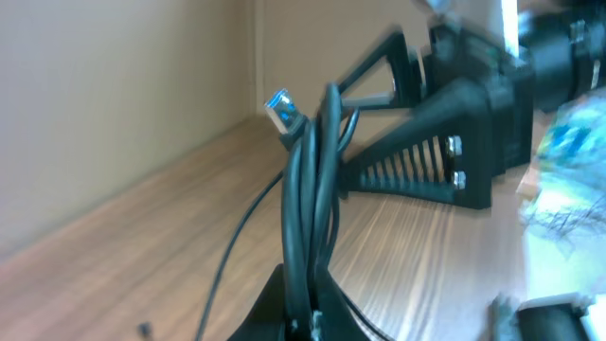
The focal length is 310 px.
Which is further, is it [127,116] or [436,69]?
[127,116]

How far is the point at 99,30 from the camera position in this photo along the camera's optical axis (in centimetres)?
54.7

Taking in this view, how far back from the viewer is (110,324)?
431mm

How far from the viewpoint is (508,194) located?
2.426 ft

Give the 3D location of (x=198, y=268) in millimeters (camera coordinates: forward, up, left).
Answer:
(518, -165, 178)

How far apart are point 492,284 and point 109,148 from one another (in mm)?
774

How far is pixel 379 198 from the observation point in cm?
70.1

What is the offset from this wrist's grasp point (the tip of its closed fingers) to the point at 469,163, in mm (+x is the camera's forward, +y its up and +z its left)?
(48, 37, -79)

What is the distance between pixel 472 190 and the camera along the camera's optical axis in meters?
0.150

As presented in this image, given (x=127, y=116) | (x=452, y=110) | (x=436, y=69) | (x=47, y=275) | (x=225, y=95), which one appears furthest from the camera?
(x=225, y=95)

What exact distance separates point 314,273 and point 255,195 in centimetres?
61.4

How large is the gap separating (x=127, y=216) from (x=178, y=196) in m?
0.105

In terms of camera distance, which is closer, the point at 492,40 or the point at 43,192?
the point at 492,40

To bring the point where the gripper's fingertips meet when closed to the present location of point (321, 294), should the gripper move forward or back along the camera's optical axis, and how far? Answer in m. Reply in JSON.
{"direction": "back", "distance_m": 0.023}

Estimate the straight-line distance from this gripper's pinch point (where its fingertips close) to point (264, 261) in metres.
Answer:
0.465

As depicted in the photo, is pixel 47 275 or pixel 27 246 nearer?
pixel 47 275

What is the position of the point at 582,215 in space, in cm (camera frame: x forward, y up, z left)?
(200.1, -29.2, -184.2)

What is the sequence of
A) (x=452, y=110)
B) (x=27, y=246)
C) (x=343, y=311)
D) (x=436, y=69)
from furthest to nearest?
(x=27, y=246), (x=436, y=69), (x=452, y=110), (x=343, y=311)

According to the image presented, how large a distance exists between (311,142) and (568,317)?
14.13 inches

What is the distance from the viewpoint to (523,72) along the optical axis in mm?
136

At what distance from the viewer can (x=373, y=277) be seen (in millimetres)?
523

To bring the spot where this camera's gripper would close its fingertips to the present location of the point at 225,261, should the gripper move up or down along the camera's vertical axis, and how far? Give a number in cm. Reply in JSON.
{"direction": "down", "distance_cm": 12.4}

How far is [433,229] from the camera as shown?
62.5cm

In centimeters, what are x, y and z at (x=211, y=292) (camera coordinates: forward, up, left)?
(48.1, -19.1, 14.5)

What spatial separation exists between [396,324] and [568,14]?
430mm

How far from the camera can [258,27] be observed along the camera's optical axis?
901 millimetres

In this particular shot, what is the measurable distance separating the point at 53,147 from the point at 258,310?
645mm
